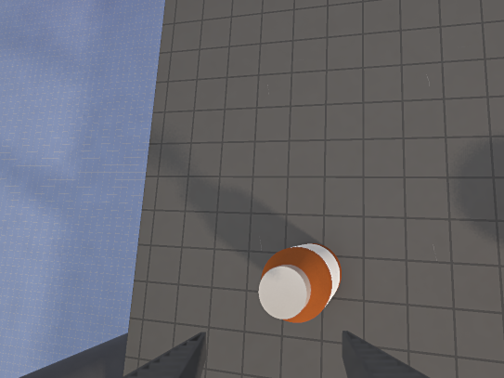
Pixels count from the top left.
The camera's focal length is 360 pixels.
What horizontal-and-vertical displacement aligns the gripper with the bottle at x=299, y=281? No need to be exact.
15 mm right and 11 mm up to line up with the bottle at x=299, y=281.

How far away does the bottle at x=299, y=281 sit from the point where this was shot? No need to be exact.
Depth: 215 mm.

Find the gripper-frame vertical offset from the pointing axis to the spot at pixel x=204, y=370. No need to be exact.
You need 106 mm down.

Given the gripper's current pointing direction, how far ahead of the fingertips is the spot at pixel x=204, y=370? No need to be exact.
165 mm ahead.

